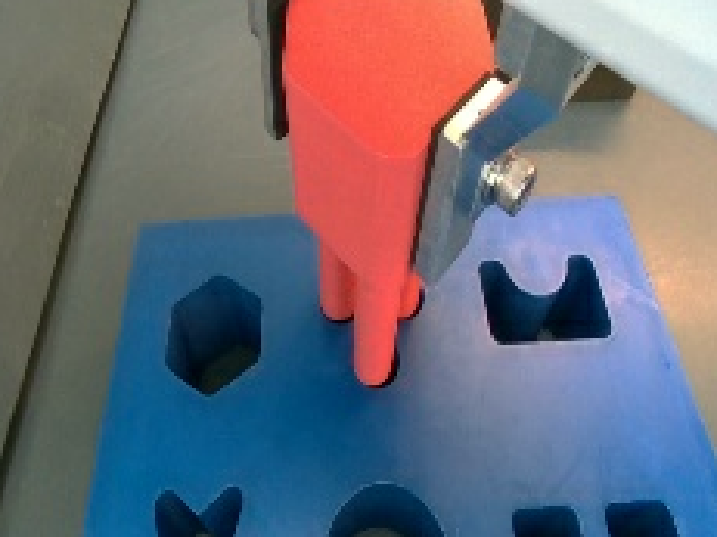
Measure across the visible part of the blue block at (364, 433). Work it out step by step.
Physical size ≈ 22.6 cm
Edges: (103, 433), (703, 433)
Size in pixels = 703 - 103 = 600 px
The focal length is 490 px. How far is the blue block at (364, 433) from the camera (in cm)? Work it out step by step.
Distance from the camera = focal length · physical size / size in pixels = 490 · 22.6 / 600 = 18.5 cm
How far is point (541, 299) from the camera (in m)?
0.208
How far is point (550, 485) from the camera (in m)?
0.172
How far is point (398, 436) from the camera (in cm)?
18.2
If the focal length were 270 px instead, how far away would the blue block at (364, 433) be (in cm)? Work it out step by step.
Distance from the camera = focal length · physical size / size in pixels = 270 · 22.6 / 600 = 10.2 cm
